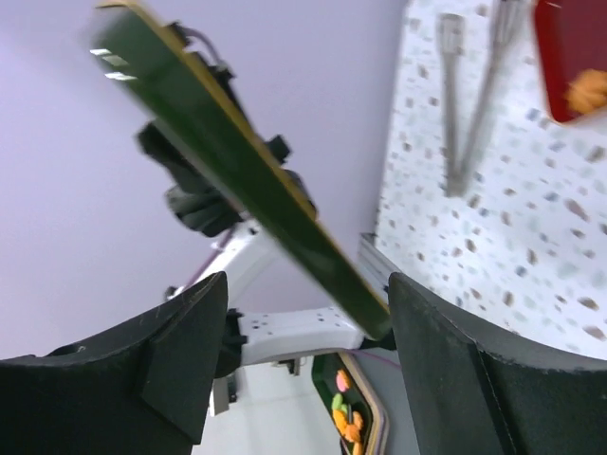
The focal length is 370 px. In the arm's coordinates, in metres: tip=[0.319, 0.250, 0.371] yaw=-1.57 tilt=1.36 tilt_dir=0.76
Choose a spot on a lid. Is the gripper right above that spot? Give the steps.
Lid: at (237, 161)
Spot straight below the gripper: (352, 275)
Offset right in the picture: about 0.030 m, ignoring height (the point only appears left of the landing spot because of the viewpoint)
Offset up in the picture: about 0.042 m
Picture right, in the arm's axes = (cos(yaw), sin(yaw)) = (cos(-1.57), sin(-1.57)) = (0.001, -1.000)
Picture up, in the arm's axes = (-sin(yaw), cos(yaw)) = (1.000, 0.001)
Move = offset right * picture right + offset up * picture up = 0.030 * (0.001, -1.000) + 0.042 * (1.000, 0.001) = (0.042, -0.030) m
Goal = tip + move = (0.319, 0.250) + (0.042, -0.030) = (0.361, 0.220) m
Distance to move = sqrt(0.042^2 + (-0.030)^2) = 0.052 m
Lined up (within 0.02 m)? 0.052 >= 0.02, so no
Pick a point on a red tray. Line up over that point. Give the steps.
Red tray: at (569, 47)
Spot straight below the gripper: (352, 275)
Offset right in the picture: about -0.174 m, ignoring height (the point only appears right of the landing spot because of the viewpoint)
Offset up in the picture: about 0.196 m
Picture right, in the arm's axes = (cos(yaw), sin(yaw)) = (cos(-1.57), sin(-1.57)) = (0.001, -1.000)
Picture up, in the arm's axes = (-sin(yaw), cos(yaw)) = (1.000, 0.001)
Move = offset right * picture right + offset up * picture up = -0.174 * (0.001, -1.000) + 0.196 * (1.000, 0.001) = (0.196, 0.174) m
Goal = tip + move = (0.319, 0.250) + (0.196, 0.174) = (0.515, 0.424) m
Distance to move = sqrt(0.196^2 + 0.174^2) = 0.262 m
Lined up before the move (within 0.02 m)? 0.262 >= 0.02, so no
